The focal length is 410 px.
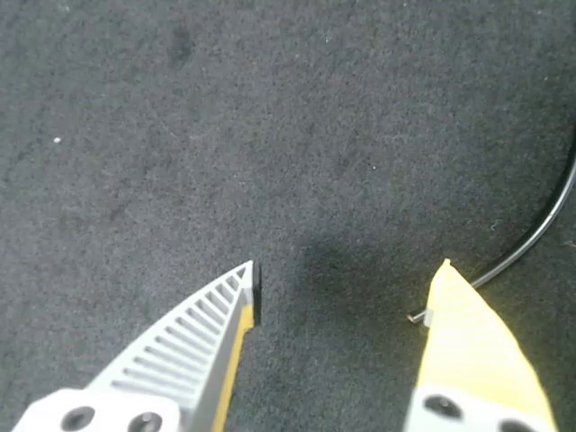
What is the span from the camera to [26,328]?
0.496 feet

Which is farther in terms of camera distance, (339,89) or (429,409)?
(339,89)

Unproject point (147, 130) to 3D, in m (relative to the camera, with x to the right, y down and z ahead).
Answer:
(-0.047, -0.029, 0.146)

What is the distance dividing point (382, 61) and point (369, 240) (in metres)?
0.062

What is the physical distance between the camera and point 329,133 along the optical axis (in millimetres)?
142

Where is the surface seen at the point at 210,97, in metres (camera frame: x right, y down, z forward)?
(-0.024, -0.040, 0.144)

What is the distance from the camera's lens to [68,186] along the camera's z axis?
5.85 inches

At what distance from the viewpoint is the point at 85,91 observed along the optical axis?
147mm

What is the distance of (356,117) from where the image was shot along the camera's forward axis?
142 millimetres

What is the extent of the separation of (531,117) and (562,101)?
1.2 cm

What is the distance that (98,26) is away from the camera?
146 mm

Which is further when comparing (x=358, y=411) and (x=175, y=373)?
(x=358, y=411)

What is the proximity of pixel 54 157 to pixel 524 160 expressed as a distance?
16.5 centimetres

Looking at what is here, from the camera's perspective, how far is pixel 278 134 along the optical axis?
14.3 cm

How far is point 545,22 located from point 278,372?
0.495ft

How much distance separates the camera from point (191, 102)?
0.145 m

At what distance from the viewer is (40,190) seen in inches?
5.88

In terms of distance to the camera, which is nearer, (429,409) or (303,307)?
(429,409)

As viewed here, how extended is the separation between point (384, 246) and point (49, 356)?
128mm

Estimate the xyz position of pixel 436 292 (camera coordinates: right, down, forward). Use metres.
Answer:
(0.040, 0.020, 0.104)

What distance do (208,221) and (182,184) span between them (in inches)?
0.64
